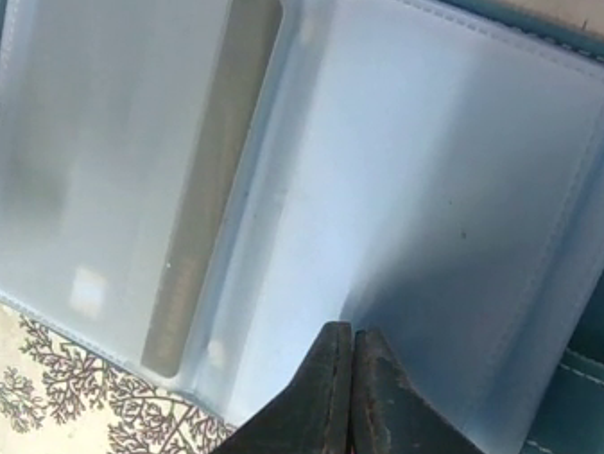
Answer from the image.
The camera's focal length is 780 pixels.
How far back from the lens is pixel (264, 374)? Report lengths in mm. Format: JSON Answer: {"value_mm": 160}
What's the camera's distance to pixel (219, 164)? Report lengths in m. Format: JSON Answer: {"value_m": 0.155}
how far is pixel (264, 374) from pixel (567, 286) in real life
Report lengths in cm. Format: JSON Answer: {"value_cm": 6.6}
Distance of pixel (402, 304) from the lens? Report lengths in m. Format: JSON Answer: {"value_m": 0.139}
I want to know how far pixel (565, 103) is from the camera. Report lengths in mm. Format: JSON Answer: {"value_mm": 117}
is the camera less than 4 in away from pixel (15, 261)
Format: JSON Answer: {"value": false}
